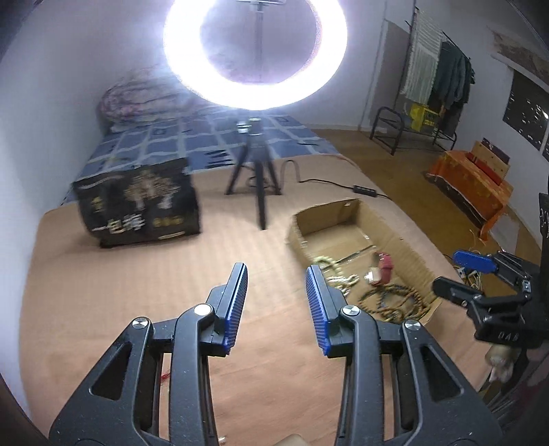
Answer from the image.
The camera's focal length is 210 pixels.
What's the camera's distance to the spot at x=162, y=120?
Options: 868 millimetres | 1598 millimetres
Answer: 868 millimetres
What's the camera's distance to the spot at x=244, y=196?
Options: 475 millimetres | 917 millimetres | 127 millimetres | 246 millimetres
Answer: 475 millimetres
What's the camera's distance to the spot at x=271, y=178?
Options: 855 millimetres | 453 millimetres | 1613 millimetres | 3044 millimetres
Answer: 453 millimetres
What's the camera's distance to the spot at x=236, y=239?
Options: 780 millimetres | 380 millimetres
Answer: 380 millimetres
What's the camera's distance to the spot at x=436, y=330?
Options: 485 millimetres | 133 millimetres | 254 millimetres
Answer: 254 millimetres
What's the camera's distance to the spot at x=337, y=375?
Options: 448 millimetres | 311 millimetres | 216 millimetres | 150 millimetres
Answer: 216 millimetres
